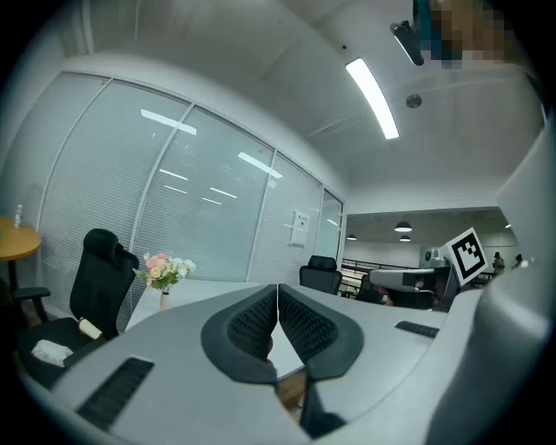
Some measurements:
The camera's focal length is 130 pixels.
Q: Please estimate how far the point at column 170, row 218 lies from the point at column 366, row 214. (Unit: m) Return JSON.
A: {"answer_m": 3.40}
Q: Which is farther away in this picture, the point at column 366, row 214 or the point at column 247, row 275? Return JSON.
A: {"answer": "point at column 366, row 214"}
Q: Tell me how far into the scene the point at column 225, row 180 sits, measured from the camera. (Unit: m) Return JSON.
A: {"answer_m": 1.27}
Q: Please identify which of the point at column 367, row 188 and the point at column 228, row 220 is nearest the camera. Return JSON.
A: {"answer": "point at column 228, row 220"}
Q: How far is the point at column 370, row 189 from me, looking through this camera? (Unit: m) Return JSON.
A: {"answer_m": 2.69}
Q: Now find how far the point at column 370, row 189 is from the point at column 228, row 220. (Unit: m) Return JSON.
A: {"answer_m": 3.10}
